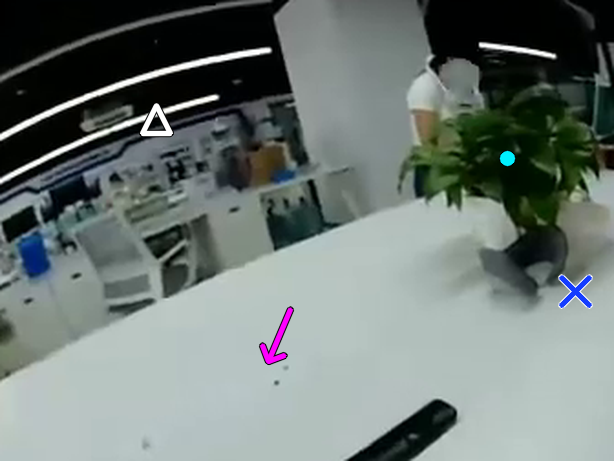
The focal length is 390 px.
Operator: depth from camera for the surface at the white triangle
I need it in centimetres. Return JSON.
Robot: {"answer_cm": 473.1}
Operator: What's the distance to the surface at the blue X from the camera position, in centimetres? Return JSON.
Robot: {"answer_cm": 50.6}
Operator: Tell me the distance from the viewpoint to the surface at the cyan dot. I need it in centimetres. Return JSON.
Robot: {"answer_cm": 57.9}
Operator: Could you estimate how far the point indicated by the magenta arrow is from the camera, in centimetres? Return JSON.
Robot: {"answer_cm": 56.6}
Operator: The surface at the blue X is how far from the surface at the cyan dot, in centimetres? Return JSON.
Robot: {"answer_cm": 24.5}
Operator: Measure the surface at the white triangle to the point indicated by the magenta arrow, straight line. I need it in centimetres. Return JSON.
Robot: {"answer_cm": 489.8}
